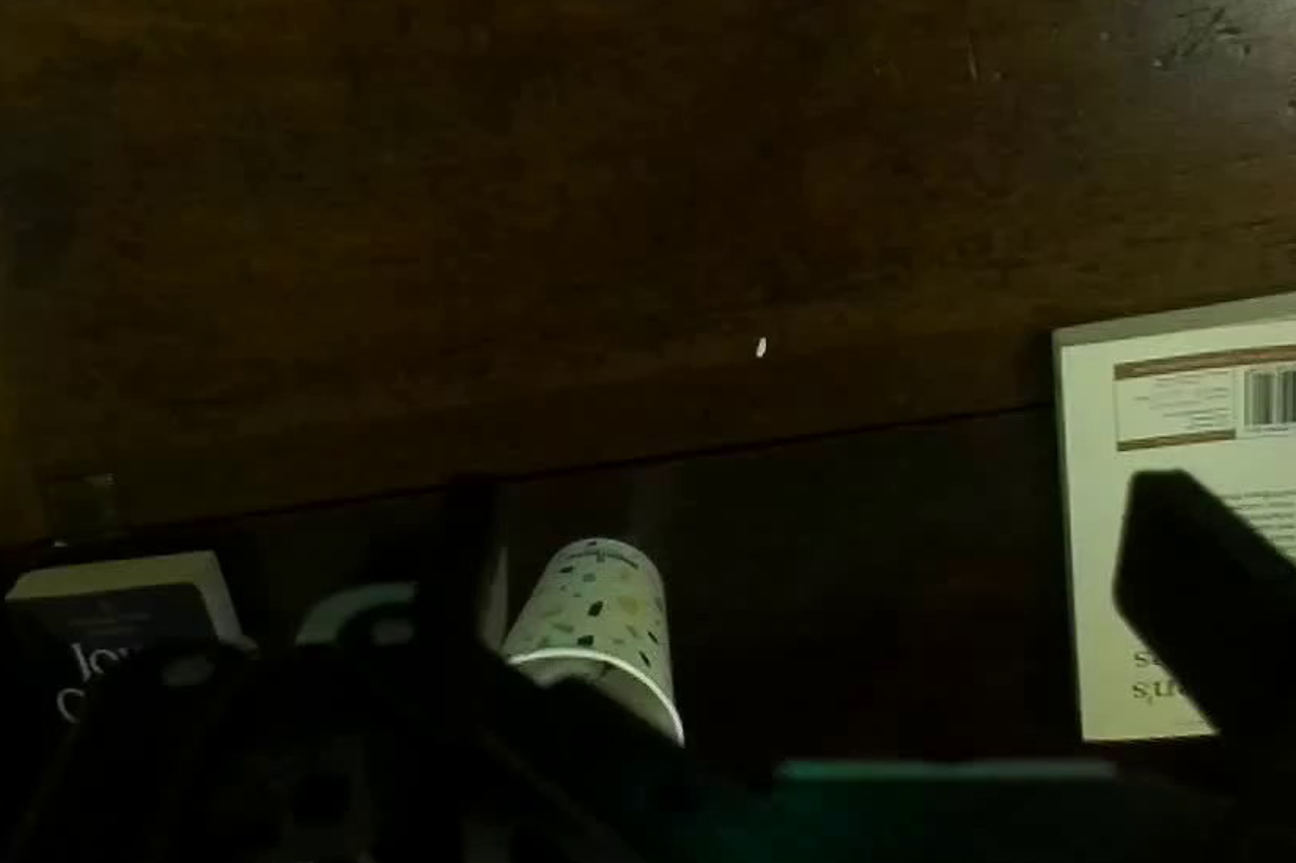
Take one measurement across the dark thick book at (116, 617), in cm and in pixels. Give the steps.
True size ≈ 10.6 cm
Opposite edges: (36, 654), (220, 570)
Size in pixels = √((220 − 36)² + (654 − 570)²) = 202 px
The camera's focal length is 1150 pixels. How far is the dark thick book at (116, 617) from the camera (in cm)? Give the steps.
Distance = focal length × true size / size in pixels = 1150 × 10.6 / 202 = 60.3 cm
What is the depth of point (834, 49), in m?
0.46
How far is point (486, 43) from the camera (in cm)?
47.7
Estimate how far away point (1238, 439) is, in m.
0.47
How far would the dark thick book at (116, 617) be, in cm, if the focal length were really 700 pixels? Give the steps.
Distance = focal length × true size / size in pixels = 700 × 10.6 / 202 = 36.7 cm
